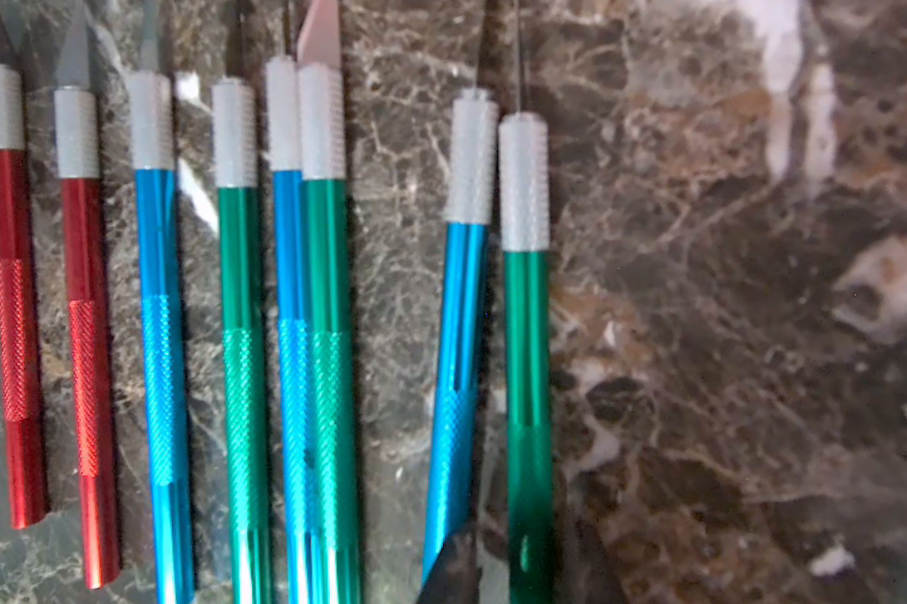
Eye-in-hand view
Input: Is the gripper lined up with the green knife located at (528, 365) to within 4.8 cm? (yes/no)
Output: Yes
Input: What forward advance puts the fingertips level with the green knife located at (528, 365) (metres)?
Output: 0.012
